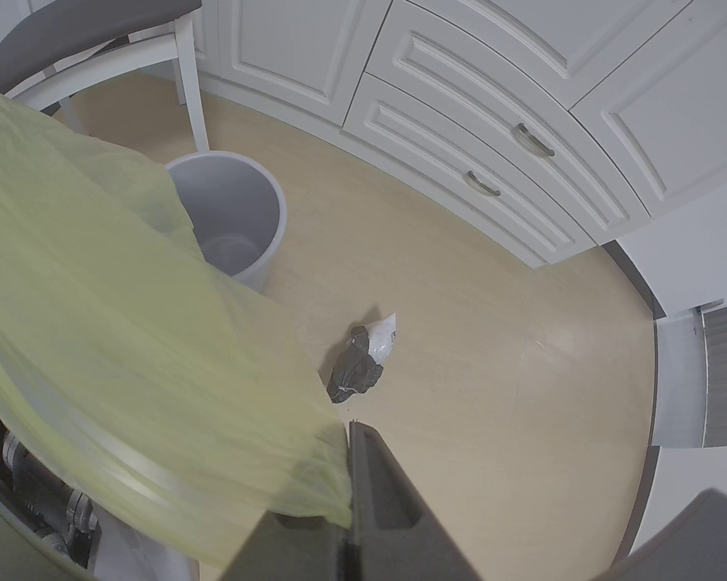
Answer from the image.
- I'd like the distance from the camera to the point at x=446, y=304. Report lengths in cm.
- 70.3 cm.
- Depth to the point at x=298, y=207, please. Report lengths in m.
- 0.629 m.
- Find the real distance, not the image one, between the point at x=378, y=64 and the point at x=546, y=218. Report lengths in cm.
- 59.0 cm.
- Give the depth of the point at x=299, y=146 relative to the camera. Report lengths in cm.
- 68.4 cm.
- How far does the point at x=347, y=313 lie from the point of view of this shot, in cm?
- 59.9 cm.
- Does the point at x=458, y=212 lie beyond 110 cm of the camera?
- No.
